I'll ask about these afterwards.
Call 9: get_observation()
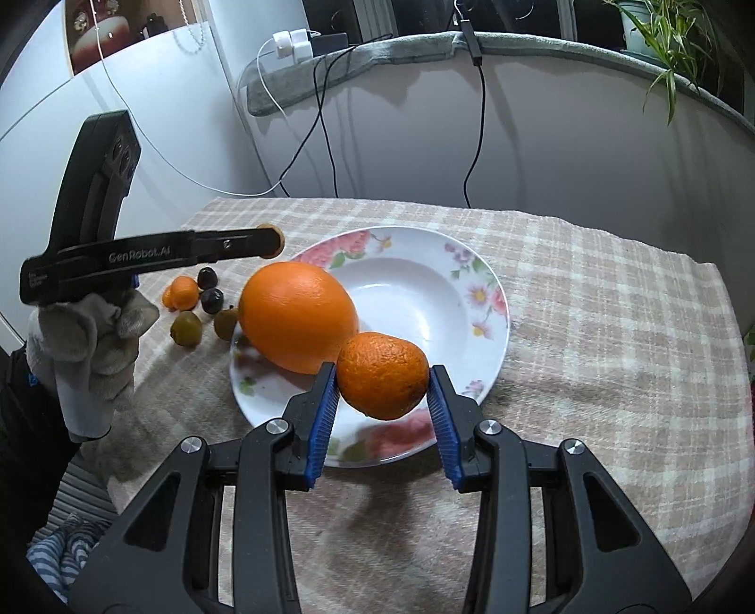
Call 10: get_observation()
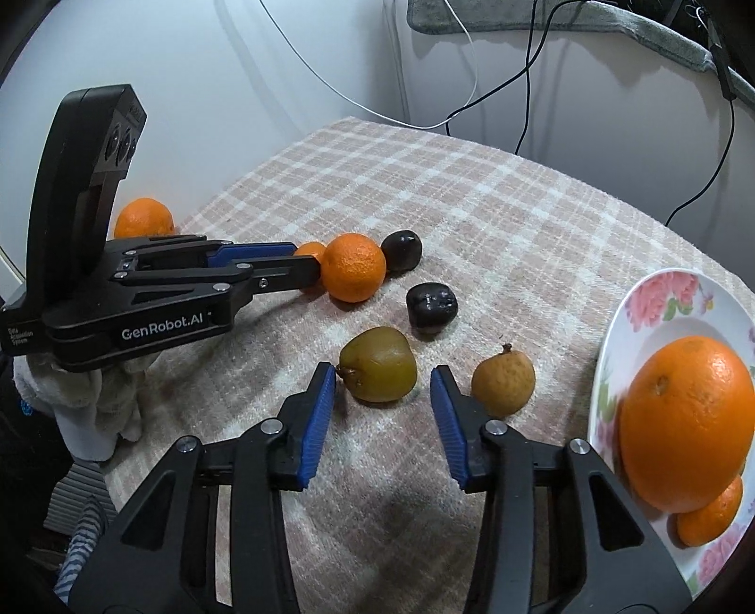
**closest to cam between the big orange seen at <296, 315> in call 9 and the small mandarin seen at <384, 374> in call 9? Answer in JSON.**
{"result": "small mandarin"}

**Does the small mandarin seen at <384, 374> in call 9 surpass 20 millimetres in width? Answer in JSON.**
{"result": true}

